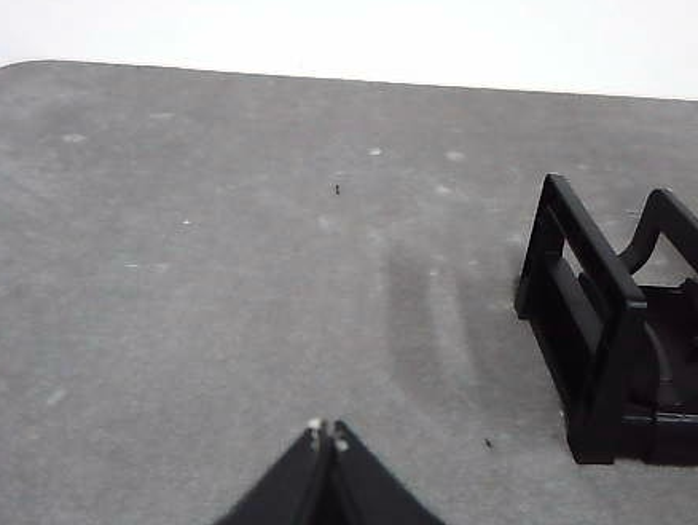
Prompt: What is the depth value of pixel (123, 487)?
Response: 26.3 centimetres

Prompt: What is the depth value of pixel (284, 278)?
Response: 40.2 centimetres

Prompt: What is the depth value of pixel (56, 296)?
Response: 36.8 centimetres

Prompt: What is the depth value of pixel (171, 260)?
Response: 40.8 centimetres

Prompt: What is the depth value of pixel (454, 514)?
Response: 26.6 centimetres

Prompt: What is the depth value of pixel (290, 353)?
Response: 34.3 centimetres

